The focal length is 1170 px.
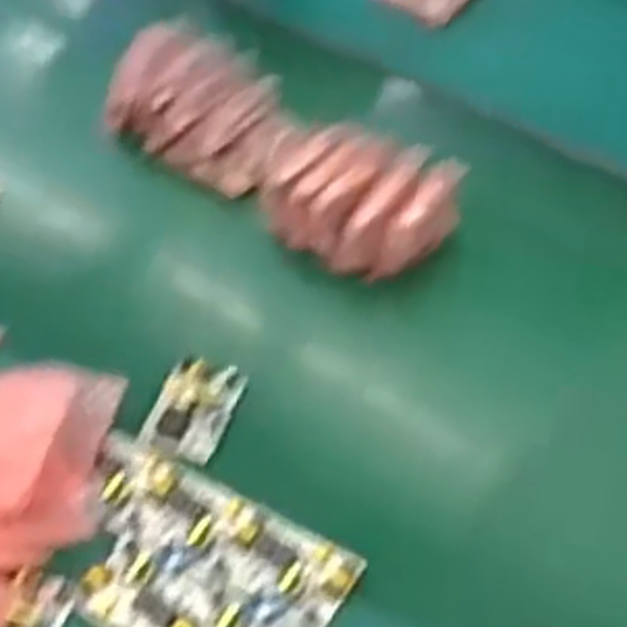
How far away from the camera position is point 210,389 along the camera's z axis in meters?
0.989

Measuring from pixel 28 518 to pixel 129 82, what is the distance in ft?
1.713

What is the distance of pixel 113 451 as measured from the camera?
933mm

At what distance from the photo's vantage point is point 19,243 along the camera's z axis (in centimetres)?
122.6

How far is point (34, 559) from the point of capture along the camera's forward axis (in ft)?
2.870

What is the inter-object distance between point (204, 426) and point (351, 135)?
32.0 cm

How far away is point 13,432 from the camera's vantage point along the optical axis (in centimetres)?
90.1

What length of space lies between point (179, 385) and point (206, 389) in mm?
25

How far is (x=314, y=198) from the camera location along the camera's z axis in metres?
1.049

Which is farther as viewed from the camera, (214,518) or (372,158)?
(372,158)

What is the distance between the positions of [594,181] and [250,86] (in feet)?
1.176

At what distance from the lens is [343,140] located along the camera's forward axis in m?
1.103

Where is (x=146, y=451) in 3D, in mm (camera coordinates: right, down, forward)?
(-131, 109, 936)

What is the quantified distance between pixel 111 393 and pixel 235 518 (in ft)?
0.493

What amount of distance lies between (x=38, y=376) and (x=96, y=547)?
148 mm

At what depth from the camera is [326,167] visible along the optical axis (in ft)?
3.516

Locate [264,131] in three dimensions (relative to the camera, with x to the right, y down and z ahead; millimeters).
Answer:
(-47, -179, 1169)

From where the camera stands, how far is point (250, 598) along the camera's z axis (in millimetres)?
846

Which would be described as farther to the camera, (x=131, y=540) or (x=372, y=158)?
(x=372, y=158)

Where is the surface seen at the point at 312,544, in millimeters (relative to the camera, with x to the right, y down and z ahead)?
(-1, 173, 870)
